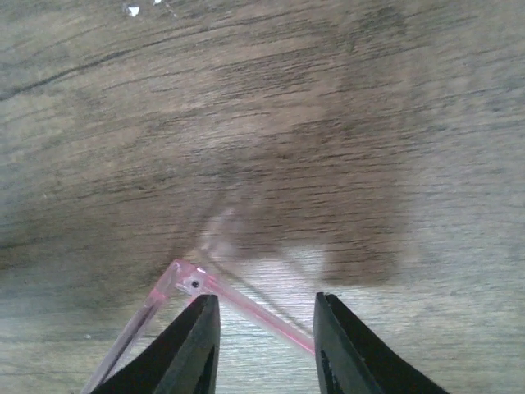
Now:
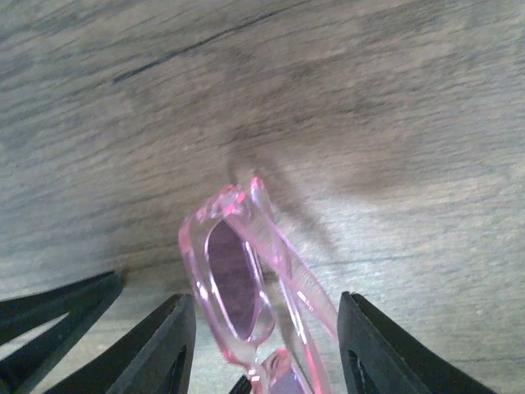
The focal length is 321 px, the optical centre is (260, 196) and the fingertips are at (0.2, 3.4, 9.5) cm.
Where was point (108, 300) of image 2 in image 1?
out of view
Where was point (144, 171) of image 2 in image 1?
[4, 217]
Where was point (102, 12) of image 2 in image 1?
out of view
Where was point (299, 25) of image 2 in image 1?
[150, 71]
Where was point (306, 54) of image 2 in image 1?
[160, 105]
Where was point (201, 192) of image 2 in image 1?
[66, 245]
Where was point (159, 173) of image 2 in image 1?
[20, 220]
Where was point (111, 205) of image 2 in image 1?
out of view
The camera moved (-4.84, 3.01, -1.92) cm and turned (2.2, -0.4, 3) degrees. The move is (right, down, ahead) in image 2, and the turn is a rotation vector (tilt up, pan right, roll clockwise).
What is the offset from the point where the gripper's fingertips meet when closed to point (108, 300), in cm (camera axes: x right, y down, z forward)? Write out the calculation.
Same point in image 1: out of view, so can't triangulate
Depth: about 16.5 cm
Right of the camera = (x - centre x) * depth / focal length = (108 - 260) * 16.5 / 321 = -7.8 cm
Down from the camera = (y - centre y) * depth / focal length = (300 - 196) * 16.5 / 321 = 5.3 cm
From the fingertips = (right, down, depth) - fingertips = (-7.8, 5.3, 16.5) - (0.2, 3.4, 9.5) = (-8.0, 1.9, 7.0) cm
If I closed now, would that point be between the fingertips? no
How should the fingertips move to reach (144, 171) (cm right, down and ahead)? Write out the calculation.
Same point in image 1: (4, 217)
Lens distortion: small
Without the rotation = (4, 217) rotated by (-2.2, 0.4, -3) degrees = (8, 243)
Parallax in x = 8 - 144 = -136 px
Pixels from centre = 8 - 260 = -252 px
Depth = (focal length * move right - pixels from centre * move ahead) / parallax = (321 * (-4.84) - (-252) * (-1.92)) / (-136) = (-1553.64 - 483.84) / (-136) = -2037.48 / (-136) = 15.0 cm
Right of the camera = (x - centre x) * depth / focal length = (144 - 260) * 15.0 / 321 = -5.4 cm
Down from the camera = (y - centre y) * depth / focal length = (171 - 196) * 15.0 / 321 = -1.2 cm
From the fingertips = (right, down, depth) - fingertips = (-5.4, -1.2, 15.0) - (0.2, 3.4, 9.5) = (-5.6, -4.6, 5.5) cm
If I closed now, would that point be between the fingertips? no
